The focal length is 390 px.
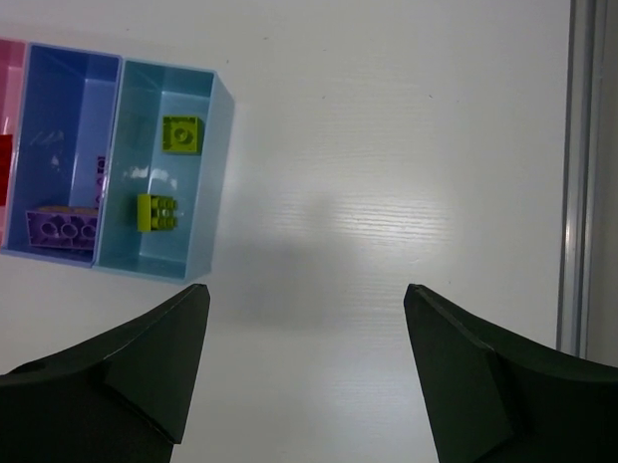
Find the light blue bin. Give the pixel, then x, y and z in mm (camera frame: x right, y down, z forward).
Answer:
(214, 180), at (-82, -44, 342)

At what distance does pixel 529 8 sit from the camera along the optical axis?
0.360 m

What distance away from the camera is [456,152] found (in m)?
0.365

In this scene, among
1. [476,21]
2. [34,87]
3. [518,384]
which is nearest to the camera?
[518,384]

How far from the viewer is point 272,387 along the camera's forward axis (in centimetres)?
37.5

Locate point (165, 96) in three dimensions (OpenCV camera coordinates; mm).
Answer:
(-134, -127, 368)

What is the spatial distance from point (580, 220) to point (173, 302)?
1.277ft

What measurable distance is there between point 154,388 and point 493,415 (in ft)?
0.256

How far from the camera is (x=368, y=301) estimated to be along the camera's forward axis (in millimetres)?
370

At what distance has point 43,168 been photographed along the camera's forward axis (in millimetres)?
335

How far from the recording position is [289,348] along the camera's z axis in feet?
1.225

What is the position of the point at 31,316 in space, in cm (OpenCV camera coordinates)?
(-27.1, 8.3, 38.0)

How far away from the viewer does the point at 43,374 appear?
65 mm

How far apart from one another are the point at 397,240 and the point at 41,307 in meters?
0.350

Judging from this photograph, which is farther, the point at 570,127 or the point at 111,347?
the point at 570,127

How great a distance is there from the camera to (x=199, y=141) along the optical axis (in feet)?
1.167

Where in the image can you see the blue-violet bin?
[59,101]

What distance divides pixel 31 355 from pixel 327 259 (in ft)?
0.999

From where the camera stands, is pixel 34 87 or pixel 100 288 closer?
pixel 34 87

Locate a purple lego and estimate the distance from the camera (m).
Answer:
(62, 228), 0.330 m
